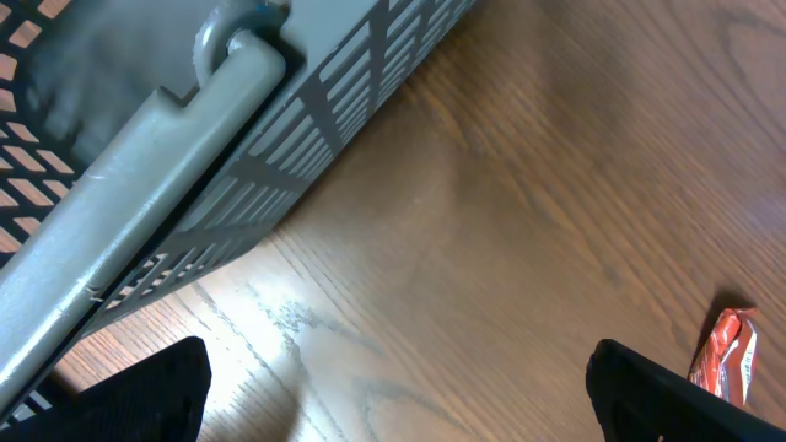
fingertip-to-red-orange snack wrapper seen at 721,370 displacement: right 27.0 cm / down 18.2 cm / forward 16.9 cm
